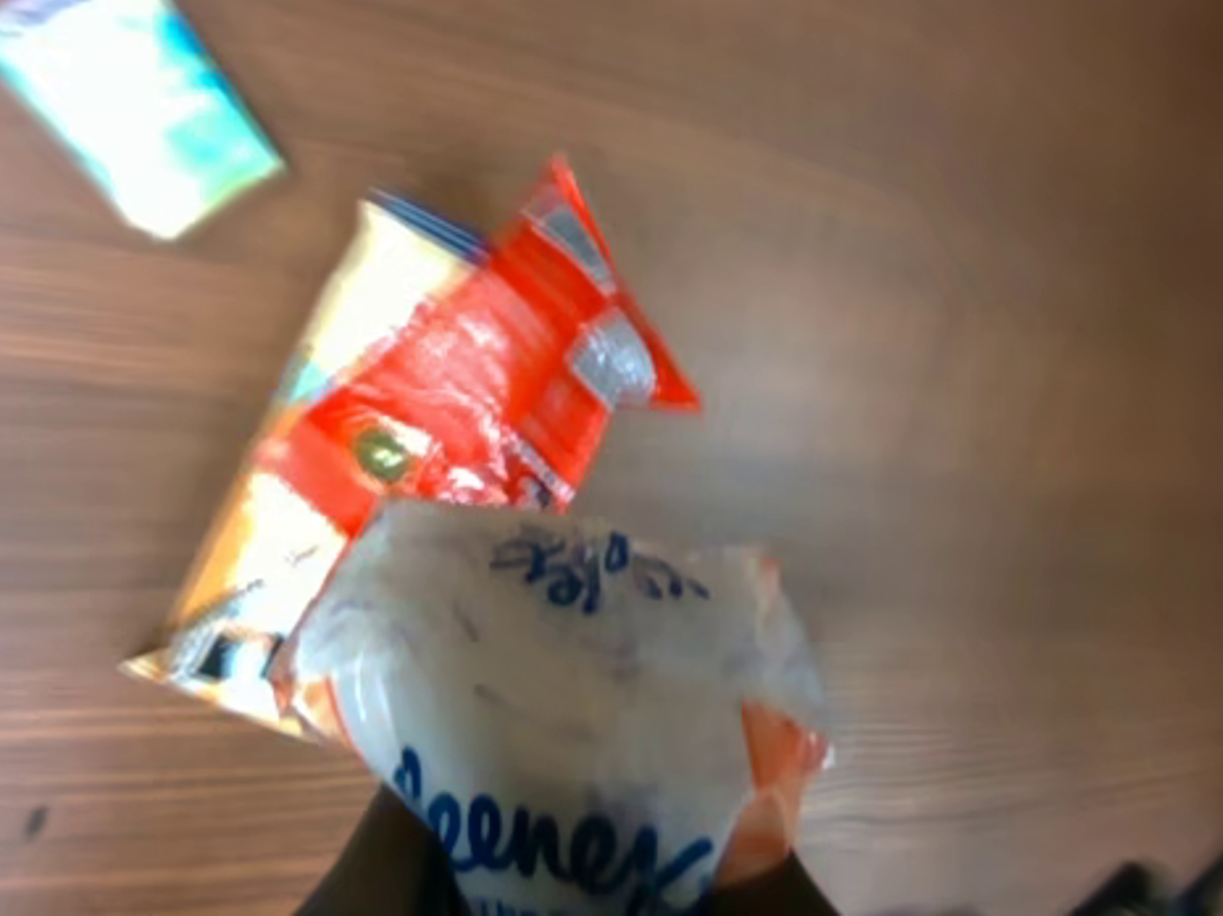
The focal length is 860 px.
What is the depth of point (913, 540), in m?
0.516
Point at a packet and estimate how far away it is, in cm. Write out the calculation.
Location: (85, 43)
Opposite edges: (62, 139), (199, 45)
Size in pixels = √((199 - 62)² + (139 - 45)²) = 166 px
Real size ≈ 5.4 cm
Depth = focal length · real size / size in pixels = 860 · 5.4 / 166 = 28.0 cm
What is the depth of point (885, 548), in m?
0.507
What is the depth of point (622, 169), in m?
0.382
